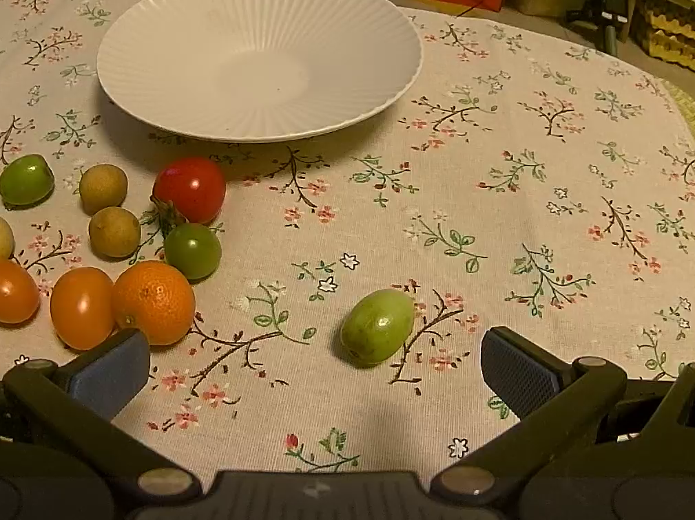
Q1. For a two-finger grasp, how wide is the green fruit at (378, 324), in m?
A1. Approximately 0.036 metres.

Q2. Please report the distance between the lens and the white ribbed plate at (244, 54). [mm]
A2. Roughly 363 millimetres.

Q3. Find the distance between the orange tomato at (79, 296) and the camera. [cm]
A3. Estimated at 20.9 centimetres.

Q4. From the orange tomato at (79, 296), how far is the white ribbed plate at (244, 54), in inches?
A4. Approximately 8.8 inches.

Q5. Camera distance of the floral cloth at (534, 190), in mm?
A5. 291 millimetres.

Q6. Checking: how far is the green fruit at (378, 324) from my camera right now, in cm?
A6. 21.1 centimetres.

